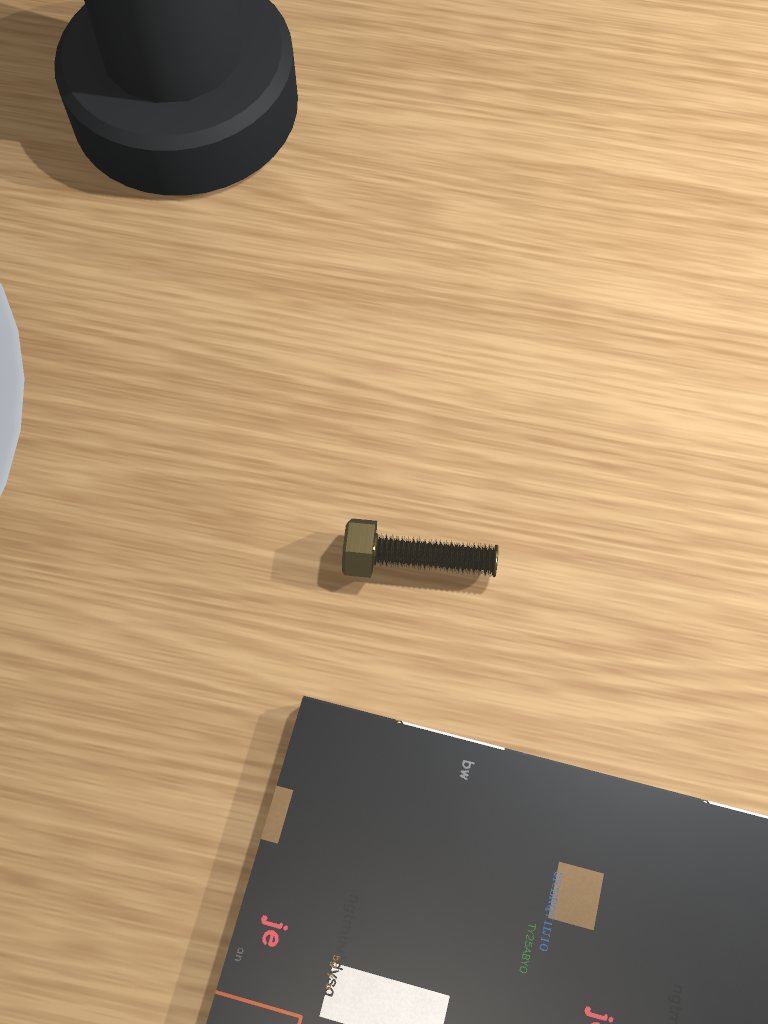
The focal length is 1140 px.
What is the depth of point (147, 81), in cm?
43.7
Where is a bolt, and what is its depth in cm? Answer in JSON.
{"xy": [402, 552], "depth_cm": 39.5}
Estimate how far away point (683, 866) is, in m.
0.358
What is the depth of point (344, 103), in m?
0.491
